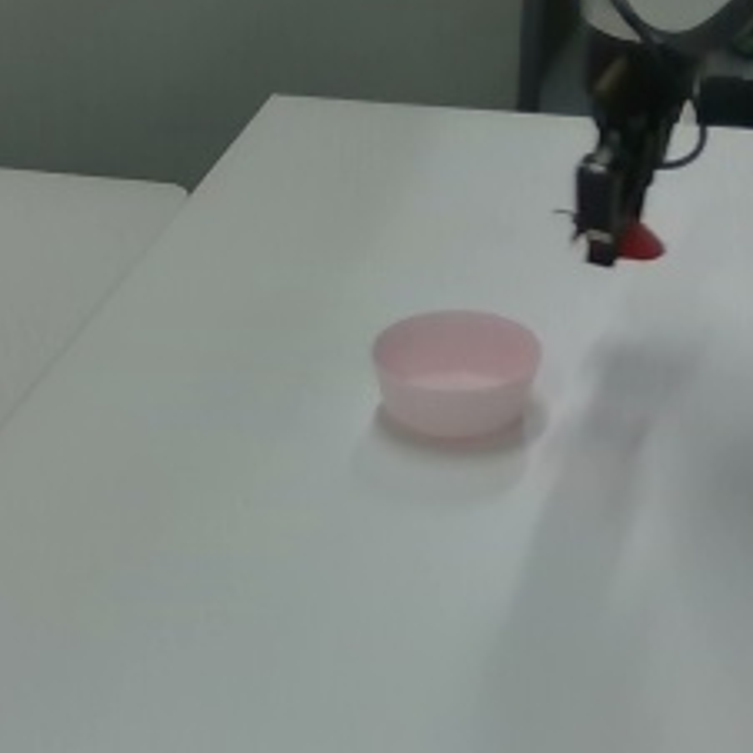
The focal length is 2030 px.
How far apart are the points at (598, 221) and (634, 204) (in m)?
0.077
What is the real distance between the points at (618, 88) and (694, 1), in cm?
19.1
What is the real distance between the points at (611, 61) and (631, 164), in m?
0.081
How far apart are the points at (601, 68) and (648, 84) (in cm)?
3.3
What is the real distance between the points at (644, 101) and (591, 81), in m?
0.039
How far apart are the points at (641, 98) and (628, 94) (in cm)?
0.9
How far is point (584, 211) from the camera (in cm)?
138.3
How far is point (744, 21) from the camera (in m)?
1.141
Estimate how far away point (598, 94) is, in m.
1.345
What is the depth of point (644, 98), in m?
1.330
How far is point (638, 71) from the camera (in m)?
1.316
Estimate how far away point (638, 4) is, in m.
1.166
